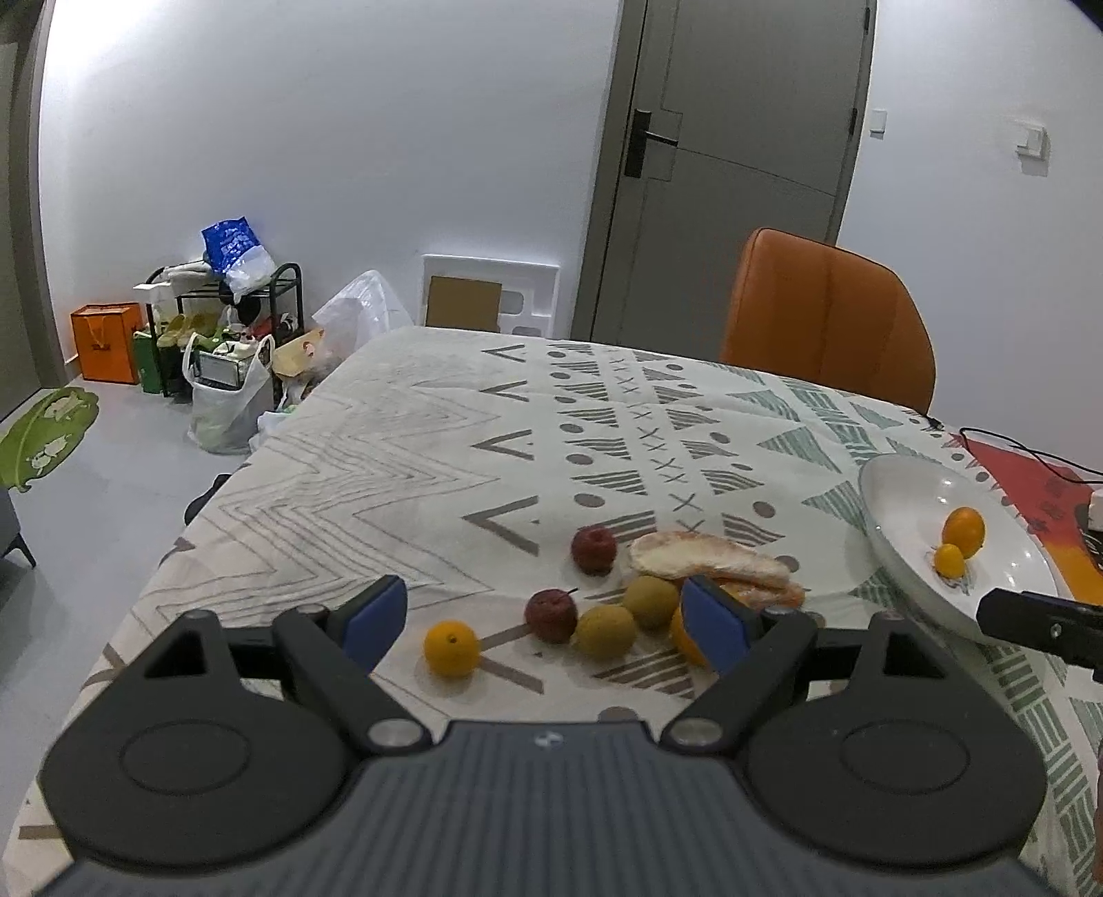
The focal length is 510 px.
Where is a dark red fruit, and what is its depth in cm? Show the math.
Pixel: (550, 615)
Edge pixels: (524, 617), (578, 617)
Apparent size = 578 − 524 = 54 px
Physical size ≈ 2.5 cm
Depth = focal length × physical size ÷ apparent size = 510 × 2.5 ÷ 54 = 23.6 cm
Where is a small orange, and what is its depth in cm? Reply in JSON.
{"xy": [452, 649], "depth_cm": 19.8}
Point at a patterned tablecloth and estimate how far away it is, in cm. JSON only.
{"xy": [387, 449], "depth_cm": 33.5}
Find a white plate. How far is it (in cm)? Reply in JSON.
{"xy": [897, 497], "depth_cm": 34.1}
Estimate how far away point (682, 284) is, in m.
1.642
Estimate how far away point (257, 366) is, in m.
1.382
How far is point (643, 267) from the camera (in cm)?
161.7
